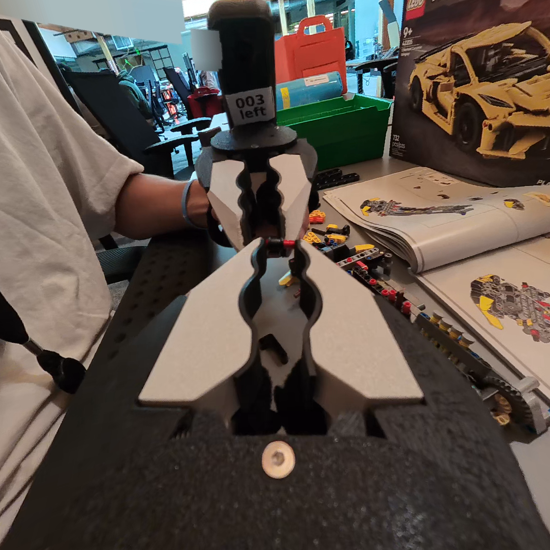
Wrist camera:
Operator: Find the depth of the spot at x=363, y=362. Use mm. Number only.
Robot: 71
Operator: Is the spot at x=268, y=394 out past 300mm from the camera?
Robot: No
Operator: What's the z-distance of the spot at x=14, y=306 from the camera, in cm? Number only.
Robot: 25
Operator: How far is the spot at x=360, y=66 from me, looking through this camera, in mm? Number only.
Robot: 1403
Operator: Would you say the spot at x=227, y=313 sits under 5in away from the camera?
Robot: Yes
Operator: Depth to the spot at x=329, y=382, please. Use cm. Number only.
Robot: 7
